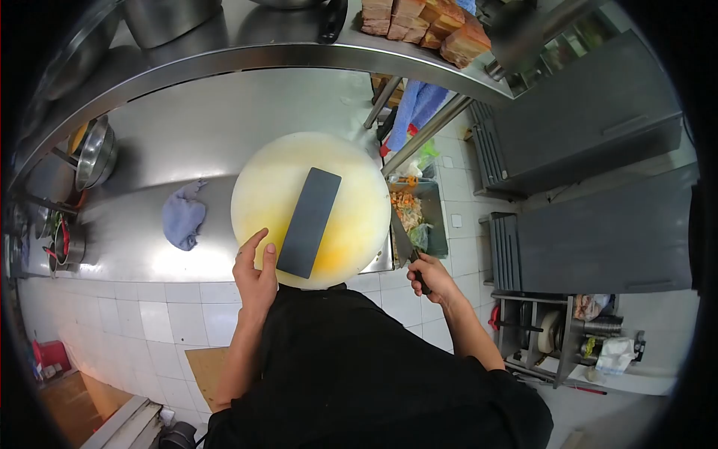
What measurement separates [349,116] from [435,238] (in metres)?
0.635

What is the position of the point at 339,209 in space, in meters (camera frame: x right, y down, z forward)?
(-0.034, -0.060, 0.498)

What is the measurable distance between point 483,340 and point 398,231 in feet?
1.126

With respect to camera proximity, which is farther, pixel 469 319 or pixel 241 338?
pixel 469 319

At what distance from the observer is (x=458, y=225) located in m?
1.647

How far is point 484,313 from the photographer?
1579 millimetres

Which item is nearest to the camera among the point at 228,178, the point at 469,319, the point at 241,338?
the point at 241,338

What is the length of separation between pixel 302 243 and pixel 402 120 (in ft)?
1.217

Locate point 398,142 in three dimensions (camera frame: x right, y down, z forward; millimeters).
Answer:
(111, -243, 550)

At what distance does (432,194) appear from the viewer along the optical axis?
98.3 centimetres

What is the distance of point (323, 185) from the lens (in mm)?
462

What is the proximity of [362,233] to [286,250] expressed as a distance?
6.72 inches

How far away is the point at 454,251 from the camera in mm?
1624

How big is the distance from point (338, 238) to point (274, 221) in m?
0.140

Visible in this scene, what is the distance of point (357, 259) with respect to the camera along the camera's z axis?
507 millimetres

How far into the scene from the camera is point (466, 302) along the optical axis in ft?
1.373

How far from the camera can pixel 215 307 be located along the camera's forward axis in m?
1.172

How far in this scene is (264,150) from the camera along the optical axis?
46.7cm

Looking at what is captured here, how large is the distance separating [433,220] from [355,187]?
0.601 metres

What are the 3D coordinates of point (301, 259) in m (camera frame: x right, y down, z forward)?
(-0.105, 0.043, 0.444)

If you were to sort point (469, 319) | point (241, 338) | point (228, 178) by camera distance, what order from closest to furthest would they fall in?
point (241, 338)
point (469, 319)
point (228, 178)

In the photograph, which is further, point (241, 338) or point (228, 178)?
point (228, 178)
